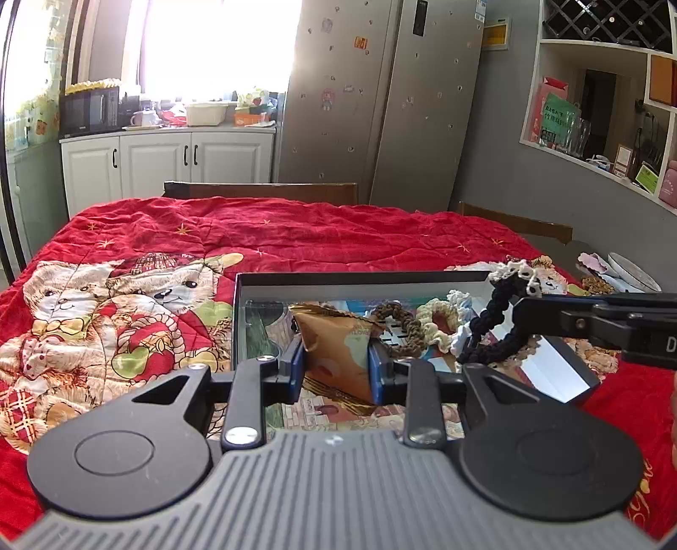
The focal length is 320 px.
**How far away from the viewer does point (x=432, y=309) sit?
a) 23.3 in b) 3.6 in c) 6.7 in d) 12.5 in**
d

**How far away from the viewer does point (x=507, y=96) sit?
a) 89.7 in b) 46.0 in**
b

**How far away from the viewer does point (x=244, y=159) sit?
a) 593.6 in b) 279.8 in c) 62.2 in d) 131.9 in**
c

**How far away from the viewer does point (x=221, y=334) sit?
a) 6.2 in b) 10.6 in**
b

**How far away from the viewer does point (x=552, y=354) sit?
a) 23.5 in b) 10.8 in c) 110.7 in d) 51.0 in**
b

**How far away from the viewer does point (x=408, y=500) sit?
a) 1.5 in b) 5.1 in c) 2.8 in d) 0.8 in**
a

